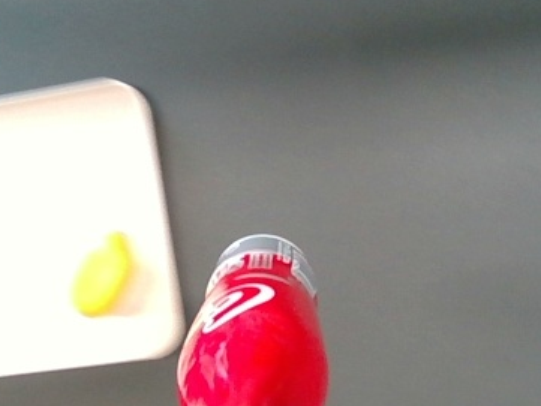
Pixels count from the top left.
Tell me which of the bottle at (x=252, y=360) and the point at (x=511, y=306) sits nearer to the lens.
The bottle at (x=252, y=360).
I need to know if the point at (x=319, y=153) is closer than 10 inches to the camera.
No.
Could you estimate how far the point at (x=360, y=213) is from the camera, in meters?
0.537 meters.
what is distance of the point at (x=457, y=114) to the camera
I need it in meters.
0.531 meters.
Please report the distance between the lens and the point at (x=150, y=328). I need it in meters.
0.553 meters.
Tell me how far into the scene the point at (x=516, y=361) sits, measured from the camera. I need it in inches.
20.6 inches.
